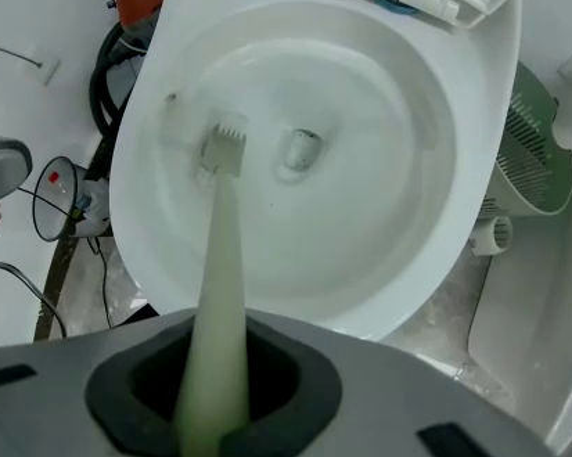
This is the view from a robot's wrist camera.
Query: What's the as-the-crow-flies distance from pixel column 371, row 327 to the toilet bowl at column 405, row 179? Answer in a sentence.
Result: The direct distance between pixel column 371, row 327 and the toilet bowl at column 405, row 179 works out to 16.7 centimeters.
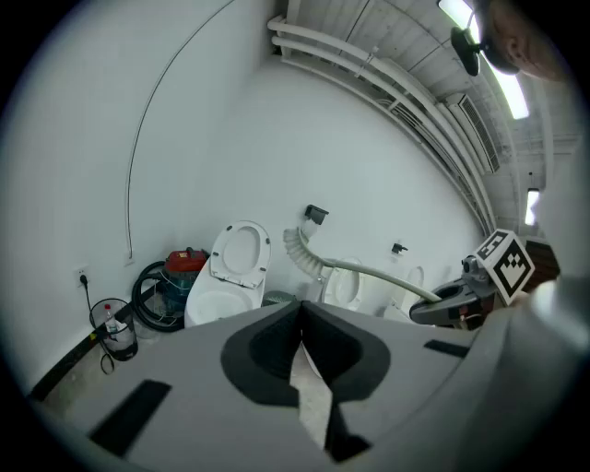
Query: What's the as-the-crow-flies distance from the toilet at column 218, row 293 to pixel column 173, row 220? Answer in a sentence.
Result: The direct distance between the toilet at column 218, row 293 and pixel column 173, row 220 works out to 76.1 centimeters.
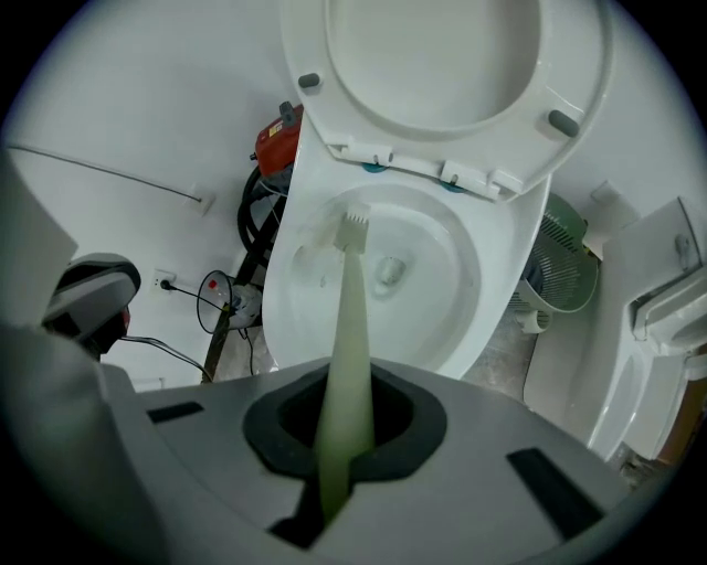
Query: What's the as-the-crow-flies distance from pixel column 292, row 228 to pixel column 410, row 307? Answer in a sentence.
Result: The direct distance between pixel column 292, row 228 and pixel column 410, row 307 works out to 29.3 centimeters.
